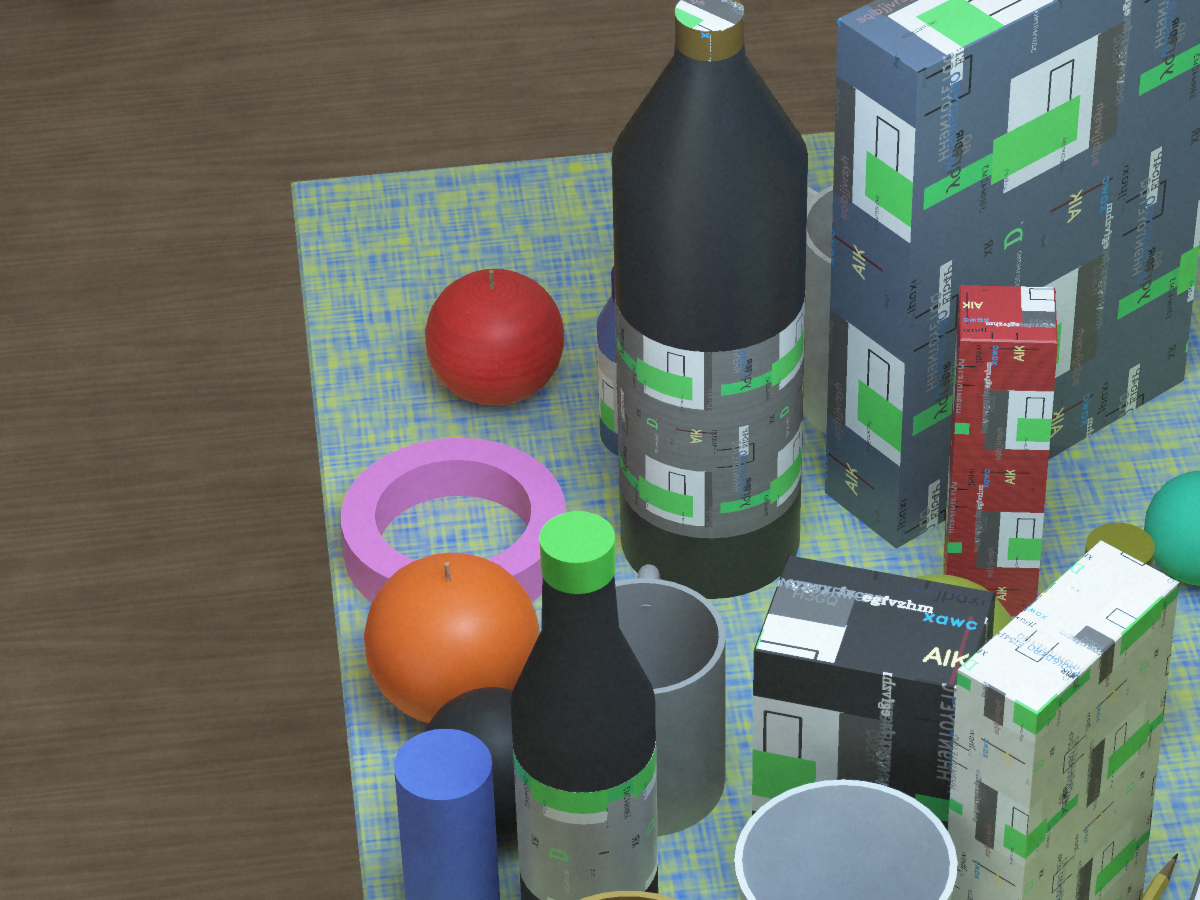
From the viewpoint of this photo, the box at x=1003, y=199 is 1.66 m away.
The distance from the bottle at x=583, y=730 to the box at x=1003, y=199 is 0.36 m.
The distance between the lens and the cylinder at x=447, y=817 is 1.53 m.
From the spot at x=969, y=491 to the cylinder at x=447, y=817 it is 0.31 m.
The straight-line distance between the spot at x=968, y=26 and the spot at x=959, y=851 is 0.37 m.
The distance from the camera to the bottle at x=583, y=730 is 1.47 m.
The estimated distance from the spot at x=1054, y=240 to the spot at x=136, y=126 is 1.52 m.
The z-distance from the camera to the spot at x=968, y=26 is 1.60 m.
